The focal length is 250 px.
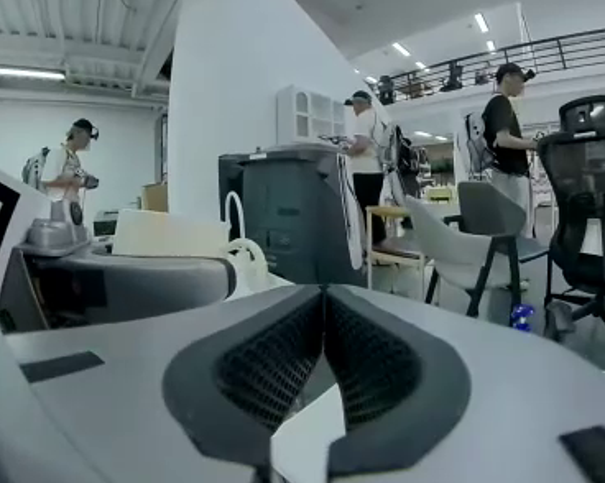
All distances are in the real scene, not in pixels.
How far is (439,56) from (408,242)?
6.764 meters

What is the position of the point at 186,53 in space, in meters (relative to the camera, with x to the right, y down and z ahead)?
(-0.714, -1.038, 1.105)

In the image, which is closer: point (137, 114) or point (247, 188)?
point (247, 188)

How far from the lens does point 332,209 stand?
4.508ft

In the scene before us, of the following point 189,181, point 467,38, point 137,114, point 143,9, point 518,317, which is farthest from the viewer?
point 467,38

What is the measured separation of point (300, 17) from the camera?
254.6 cm

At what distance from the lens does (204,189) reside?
1352 millimetres

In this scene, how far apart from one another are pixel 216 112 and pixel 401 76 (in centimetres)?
640.0

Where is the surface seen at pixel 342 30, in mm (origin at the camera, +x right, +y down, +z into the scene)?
(1117, -6095, 5462)

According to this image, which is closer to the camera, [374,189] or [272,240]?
[272,240]

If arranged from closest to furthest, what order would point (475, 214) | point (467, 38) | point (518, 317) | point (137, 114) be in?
1. point (518, 317)
2. point (475, 214)
3. point (137, 114)
4. point (467, 38)

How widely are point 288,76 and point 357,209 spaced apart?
6.816 feet

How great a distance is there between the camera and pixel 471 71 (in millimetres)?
4013

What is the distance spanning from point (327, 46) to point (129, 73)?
10.607 ft

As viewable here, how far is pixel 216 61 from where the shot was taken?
1214 mm

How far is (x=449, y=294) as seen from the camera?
1.641 metres

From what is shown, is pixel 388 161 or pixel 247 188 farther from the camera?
pixel 388 161

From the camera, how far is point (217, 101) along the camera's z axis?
128.4 centimetres

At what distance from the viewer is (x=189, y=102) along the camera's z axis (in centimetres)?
119.6

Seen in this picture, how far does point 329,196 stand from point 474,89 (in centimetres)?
547.2

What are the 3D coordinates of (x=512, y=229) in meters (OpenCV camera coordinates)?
(0.972, 0.002, 0.957)

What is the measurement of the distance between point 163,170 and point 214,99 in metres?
1.979

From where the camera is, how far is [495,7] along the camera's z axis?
2779 mm
